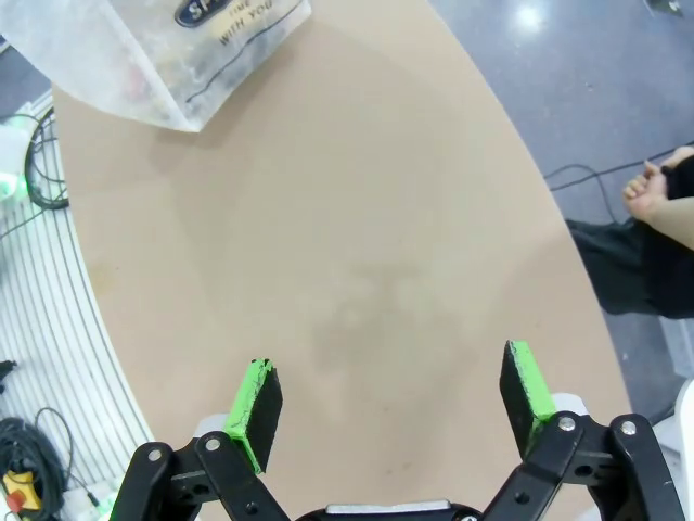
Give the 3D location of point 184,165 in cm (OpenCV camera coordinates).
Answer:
(-20.8, -13.1, 46.1)

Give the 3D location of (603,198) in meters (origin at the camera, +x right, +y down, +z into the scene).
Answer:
(0.984, -0.270, 1.275)

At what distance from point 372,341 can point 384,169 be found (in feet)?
0.68

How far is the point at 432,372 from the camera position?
0.45 metres

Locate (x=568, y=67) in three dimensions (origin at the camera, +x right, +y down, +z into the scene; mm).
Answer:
(929, -842, 1317)

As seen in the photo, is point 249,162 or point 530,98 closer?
point 249,162

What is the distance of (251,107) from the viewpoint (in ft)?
1.54

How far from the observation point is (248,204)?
0.46 m

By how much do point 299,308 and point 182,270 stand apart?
15.2 cm

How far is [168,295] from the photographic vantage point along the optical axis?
447 millimetres

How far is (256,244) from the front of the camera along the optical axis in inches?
17.91

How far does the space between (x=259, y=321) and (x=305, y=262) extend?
88 millimetres

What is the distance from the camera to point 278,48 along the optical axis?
1.574ft

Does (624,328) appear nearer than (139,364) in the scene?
No

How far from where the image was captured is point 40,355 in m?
0.56

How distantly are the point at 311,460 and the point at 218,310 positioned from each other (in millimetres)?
212

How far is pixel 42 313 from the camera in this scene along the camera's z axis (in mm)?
563

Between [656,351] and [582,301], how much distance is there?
47.03 inches

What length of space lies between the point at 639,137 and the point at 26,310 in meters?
2.11

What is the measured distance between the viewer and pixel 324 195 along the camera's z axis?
0.46 m

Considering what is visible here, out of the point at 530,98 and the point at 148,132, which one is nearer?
the point at 148,132
